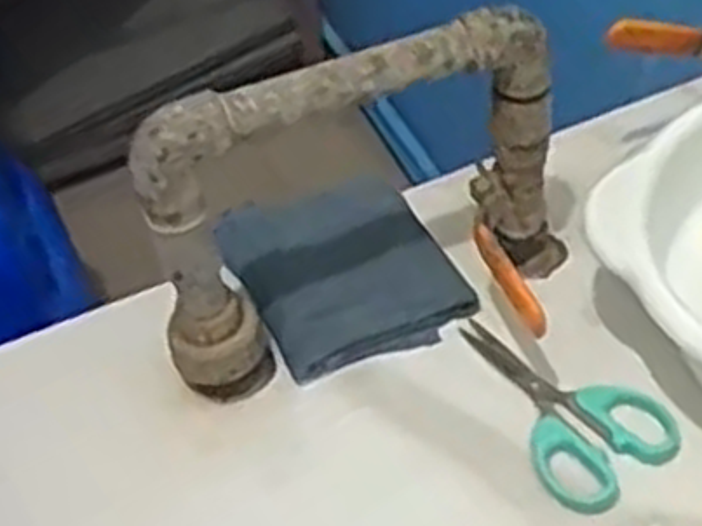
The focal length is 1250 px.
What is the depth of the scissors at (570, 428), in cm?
60.1
